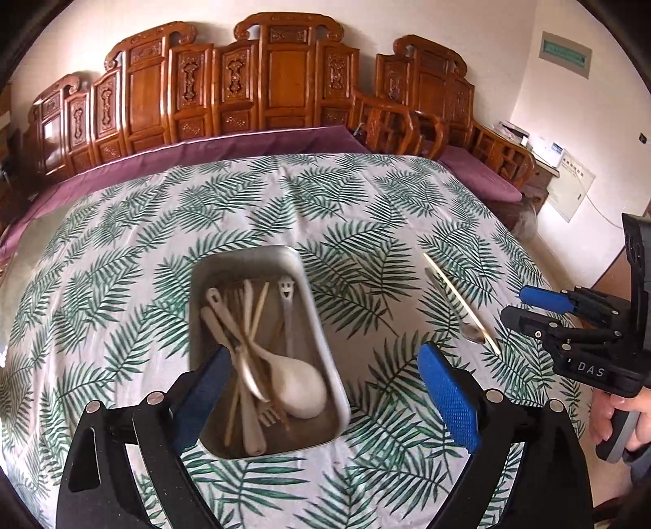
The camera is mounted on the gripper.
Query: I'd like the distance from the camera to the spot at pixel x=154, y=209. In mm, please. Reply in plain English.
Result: It's 390 mm away.
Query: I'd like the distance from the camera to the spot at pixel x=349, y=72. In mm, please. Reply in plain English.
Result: It's 929 mm away.
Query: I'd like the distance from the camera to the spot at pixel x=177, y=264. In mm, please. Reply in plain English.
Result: It's 312 mm away.
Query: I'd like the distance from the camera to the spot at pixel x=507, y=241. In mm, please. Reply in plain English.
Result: It's 454 mm away.
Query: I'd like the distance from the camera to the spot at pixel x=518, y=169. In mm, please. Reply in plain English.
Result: It's 970 mm away.
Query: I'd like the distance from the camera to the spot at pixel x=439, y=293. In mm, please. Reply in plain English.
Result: It's 330 mm away.
